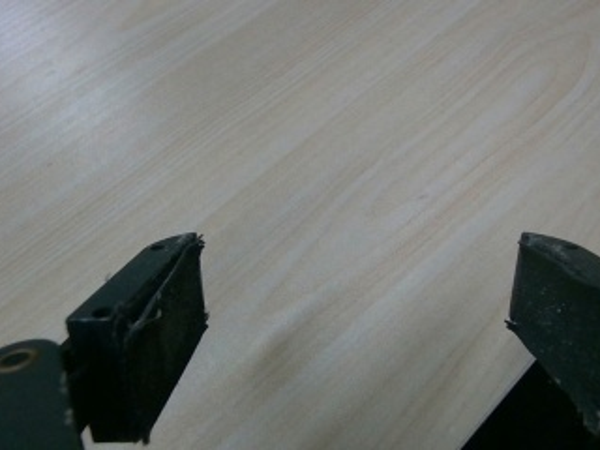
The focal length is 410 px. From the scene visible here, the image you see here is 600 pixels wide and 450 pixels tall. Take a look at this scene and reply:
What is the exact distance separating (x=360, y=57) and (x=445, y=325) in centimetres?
12.6

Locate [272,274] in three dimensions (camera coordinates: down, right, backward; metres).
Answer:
(0.017, -0.009, -0.139)

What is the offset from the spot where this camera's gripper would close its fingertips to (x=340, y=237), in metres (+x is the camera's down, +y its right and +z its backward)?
(-0.002, -0.003, -0.029)

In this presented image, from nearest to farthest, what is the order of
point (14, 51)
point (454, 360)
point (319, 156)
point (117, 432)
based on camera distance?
point (117, 432), point (454, 360), point (319, 156), point (14, 51)

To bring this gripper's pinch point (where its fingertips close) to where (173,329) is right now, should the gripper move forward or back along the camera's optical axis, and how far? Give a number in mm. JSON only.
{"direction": "back", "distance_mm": 30}

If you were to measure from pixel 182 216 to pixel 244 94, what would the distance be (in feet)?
0.216

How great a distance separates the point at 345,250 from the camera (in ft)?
0.452

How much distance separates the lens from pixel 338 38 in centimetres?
19.4

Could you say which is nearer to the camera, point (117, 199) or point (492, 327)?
point (492, 327)

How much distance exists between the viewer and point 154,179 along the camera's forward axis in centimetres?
17.2

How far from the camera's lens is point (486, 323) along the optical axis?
117mm

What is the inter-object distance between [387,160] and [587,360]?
0.319ft

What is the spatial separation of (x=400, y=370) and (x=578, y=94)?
12.7 centimetres

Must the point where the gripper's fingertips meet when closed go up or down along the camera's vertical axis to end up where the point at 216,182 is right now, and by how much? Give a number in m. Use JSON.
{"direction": "up", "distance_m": 0.023}

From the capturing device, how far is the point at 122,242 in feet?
0.520

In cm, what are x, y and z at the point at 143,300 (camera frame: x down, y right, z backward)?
(1.3, -2.7, -7.2)

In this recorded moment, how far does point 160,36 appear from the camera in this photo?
225 mm

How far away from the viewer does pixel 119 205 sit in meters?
0.169

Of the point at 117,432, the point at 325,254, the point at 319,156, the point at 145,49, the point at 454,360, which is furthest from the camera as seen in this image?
the point at 145,49

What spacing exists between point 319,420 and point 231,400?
2.7 centimetres

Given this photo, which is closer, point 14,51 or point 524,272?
point 524,272

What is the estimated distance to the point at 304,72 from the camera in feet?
0.612

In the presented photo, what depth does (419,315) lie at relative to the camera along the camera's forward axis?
122 millimetres

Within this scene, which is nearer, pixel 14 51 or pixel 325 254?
pixel 325 254

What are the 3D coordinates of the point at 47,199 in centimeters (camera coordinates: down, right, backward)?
(-1.1, -10.8, -17.9)

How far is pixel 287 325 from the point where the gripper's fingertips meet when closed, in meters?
0.037

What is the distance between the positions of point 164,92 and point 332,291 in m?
0.133
